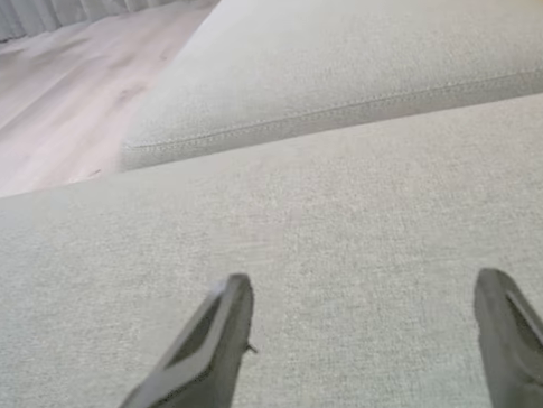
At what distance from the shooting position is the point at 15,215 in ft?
1.351

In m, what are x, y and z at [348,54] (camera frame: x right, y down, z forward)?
(0.087, -0.166, 0.625)

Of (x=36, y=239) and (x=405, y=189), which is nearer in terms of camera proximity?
(x=405, y=189)

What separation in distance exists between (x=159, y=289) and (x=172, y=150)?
36.0 centimetres

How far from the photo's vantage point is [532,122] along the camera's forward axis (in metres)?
0.335

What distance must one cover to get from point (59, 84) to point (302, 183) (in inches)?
94.00

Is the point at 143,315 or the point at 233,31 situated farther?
the point at 233,31

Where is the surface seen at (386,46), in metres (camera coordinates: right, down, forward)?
(0.128, -0.174, 0.614)

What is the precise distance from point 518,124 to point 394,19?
1.222 feet

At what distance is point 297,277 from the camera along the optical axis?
0.829 feet

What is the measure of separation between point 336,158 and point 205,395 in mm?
286

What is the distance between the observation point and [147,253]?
0.305m

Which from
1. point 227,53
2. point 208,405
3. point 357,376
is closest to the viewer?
point 208,405

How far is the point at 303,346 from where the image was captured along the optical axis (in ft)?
0.704

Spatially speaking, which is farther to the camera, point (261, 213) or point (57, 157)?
point (57, 157)

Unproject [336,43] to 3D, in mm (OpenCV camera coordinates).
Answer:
(76, -185, 648)

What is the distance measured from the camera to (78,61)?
2815 millimetres

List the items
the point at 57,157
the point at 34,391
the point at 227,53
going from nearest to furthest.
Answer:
1. the point at 34,391
2. the point at 227,53
3. the point at 57,157

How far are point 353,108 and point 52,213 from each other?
306mm

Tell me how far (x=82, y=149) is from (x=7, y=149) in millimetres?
337

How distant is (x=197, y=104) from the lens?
25.03 inches

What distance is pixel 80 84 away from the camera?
7.919 ft

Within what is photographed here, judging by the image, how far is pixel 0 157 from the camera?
1.857 meters
